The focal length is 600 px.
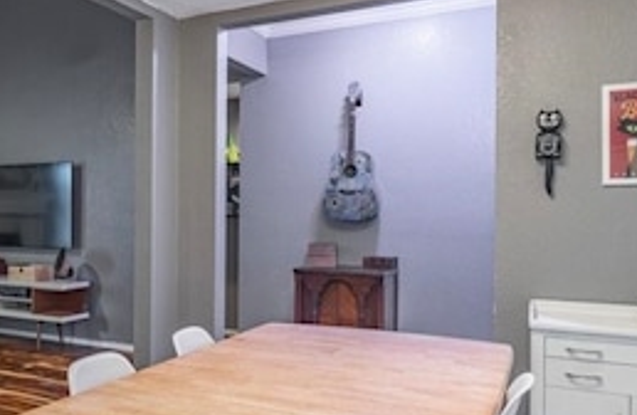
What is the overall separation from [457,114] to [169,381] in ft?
11.8

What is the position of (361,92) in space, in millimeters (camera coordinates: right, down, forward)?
(303, -933, 5001)

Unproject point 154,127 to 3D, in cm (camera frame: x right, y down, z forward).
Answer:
(-105, -50, 362)

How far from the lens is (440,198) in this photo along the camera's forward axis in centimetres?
480

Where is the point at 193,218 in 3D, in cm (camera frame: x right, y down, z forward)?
(-83, 7, 379)

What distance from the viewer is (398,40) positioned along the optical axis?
492cm

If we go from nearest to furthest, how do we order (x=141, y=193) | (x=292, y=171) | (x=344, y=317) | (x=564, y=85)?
1. (x=564, y=85)
2. (x=141, y=193)
3. (x=344, y=317)
4. (x=292, y=171)

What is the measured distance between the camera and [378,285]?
440cm

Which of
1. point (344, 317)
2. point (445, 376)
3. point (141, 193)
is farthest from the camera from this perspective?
point (344, 317)

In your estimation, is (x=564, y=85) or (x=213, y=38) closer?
(x=564, y=85)

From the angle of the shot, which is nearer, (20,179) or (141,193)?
(141,193)

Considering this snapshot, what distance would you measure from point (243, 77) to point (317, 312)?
2186mm

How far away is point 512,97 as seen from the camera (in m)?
3.08

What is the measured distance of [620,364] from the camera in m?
2.46

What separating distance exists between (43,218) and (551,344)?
452 cm

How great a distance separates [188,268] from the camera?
149 inches

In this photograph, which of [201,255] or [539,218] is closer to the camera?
[539,218]

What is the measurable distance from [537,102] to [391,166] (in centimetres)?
196

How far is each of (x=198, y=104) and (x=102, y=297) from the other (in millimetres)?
2403

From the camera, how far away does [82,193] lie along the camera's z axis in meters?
5.33

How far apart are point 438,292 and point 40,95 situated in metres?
4.08

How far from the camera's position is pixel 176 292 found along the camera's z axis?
379 cm

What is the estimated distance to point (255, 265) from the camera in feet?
17.4
